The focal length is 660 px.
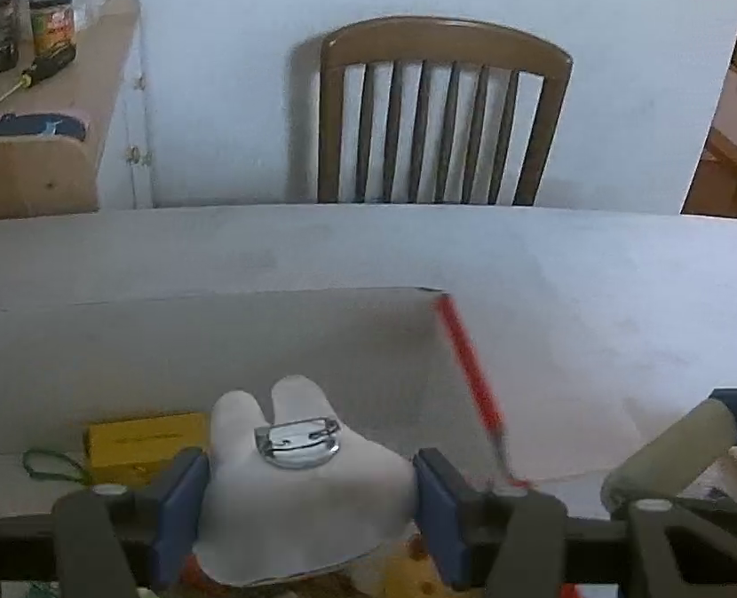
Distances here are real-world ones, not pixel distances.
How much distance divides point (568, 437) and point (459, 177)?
889mm

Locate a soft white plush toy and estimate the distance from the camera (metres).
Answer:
(306, 483), 0.134 metres

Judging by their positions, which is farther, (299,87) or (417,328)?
(299,87)

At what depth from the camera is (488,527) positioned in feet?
0.352

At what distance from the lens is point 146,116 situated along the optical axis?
1124 mm

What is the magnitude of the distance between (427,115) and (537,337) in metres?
0.766

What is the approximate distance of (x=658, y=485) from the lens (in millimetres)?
156

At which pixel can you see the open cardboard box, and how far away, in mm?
(186, 342), 327 mm

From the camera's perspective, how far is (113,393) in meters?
0.336

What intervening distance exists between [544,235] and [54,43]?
0.681m

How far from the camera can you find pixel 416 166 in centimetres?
120.9

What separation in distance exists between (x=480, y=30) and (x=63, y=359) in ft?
3.065

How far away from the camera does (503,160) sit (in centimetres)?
120.4

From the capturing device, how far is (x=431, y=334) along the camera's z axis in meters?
0.355

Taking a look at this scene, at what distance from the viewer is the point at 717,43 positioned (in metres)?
1.269

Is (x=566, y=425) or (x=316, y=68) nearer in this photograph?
(x=566, y=425)

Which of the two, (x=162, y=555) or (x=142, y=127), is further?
(x=142, y=127)

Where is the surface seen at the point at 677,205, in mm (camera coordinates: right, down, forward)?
(784, -236, 1539)

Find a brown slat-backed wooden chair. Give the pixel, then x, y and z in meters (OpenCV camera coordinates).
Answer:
[440,111], at (0.134, -0.339, 1.168)

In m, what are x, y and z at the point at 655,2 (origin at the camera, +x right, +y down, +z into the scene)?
(0.603, -0.609, 1.183)
